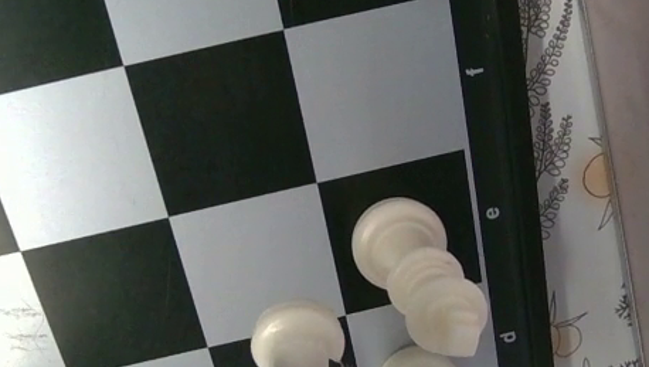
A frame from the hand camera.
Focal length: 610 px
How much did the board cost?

I can't tell from the photo.

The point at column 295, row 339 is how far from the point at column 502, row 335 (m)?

0.06

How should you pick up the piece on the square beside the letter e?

Grip it gently around its narrow middle and lift straight up, so you don't knock the neighbouring pieces.

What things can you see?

White chess pieces, a chessboard, and a patterned surface.

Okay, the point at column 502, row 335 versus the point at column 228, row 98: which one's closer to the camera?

point at column 228, row 98

